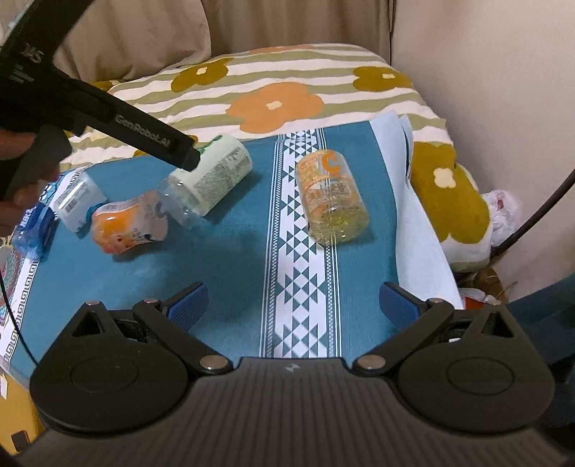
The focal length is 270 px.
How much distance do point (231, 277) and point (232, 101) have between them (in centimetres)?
71.5

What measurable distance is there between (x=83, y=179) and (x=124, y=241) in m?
0.148

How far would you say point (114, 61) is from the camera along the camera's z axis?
110.1 cm

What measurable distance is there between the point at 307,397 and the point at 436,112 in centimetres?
106.3

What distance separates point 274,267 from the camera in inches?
10.34

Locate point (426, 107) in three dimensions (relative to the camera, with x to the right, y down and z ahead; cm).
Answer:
(38.9, -33.6, 65.2)

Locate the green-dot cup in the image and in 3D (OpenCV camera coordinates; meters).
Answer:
(212, 180), at (-0.083, -0.047, 0.273)

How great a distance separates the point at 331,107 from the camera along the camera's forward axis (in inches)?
27.94

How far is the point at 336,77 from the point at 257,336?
877 millimetres

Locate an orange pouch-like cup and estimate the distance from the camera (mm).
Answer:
(126, 226), 244 mm

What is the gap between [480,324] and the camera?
65 millimetres

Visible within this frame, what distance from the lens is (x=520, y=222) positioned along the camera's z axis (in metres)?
0.503

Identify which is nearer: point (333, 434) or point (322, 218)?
point (333, 434)

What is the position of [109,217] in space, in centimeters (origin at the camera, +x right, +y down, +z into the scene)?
(-19.8, -0.8, 24.5)

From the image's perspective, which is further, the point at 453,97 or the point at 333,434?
the point at 453,97

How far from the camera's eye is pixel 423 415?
3.8 centimetres

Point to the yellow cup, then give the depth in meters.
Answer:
[332, 198], 0.233 meters

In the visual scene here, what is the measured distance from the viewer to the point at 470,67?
0.555 meters

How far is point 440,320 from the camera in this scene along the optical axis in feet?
0.239

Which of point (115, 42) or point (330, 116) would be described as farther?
point (115, 42)
